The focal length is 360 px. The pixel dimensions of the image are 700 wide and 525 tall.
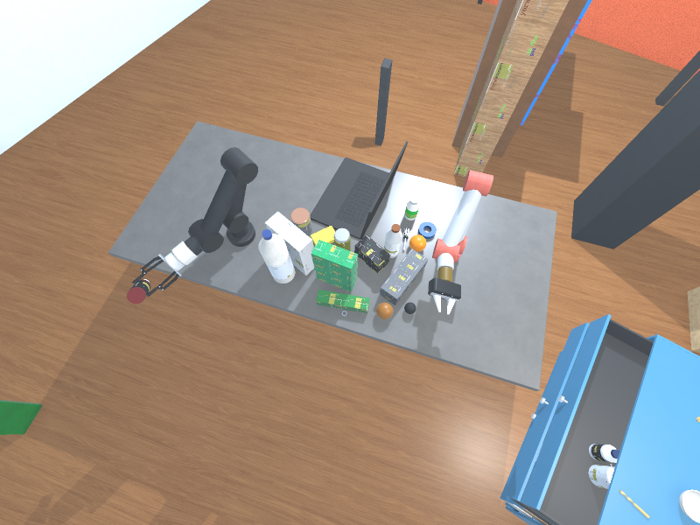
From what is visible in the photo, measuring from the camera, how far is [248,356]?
210.9 centimetres

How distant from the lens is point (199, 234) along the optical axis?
4.148 feet

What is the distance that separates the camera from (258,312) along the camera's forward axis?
2.22m

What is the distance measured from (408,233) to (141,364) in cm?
173.0

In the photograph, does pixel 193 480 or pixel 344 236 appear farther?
pixel 193 480

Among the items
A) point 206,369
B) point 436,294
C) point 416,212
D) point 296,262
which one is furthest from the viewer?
point 206,369

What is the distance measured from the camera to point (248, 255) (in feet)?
4.73

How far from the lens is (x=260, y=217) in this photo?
59.64 inches

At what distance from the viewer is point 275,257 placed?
1185 mm

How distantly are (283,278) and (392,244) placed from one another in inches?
16.72

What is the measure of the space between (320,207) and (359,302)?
0.46 meters

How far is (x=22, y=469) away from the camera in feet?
6.14

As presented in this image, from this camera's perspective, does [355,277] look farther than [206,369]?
No

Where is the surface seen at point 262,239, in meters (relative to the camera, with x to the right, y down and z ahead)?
(-0.277, -0.074, 1.151)

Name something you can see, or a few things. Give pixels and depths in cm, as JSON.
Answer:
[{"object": "box", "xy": [372, 254], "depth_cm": 135.8}, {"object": "ball", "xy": [384, 311], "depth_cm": 127.8}, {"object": "can", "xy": [302, 220], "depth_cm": 137.9}, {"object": "sponge", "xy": [324, 235], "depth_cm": 143.8}]

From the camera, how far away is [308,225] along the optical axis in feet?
4.64

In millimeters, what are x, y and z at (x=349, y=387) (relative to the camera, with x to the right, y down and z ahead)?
(-2, 702, 2033)

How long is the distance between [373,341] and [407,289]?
0.87 m
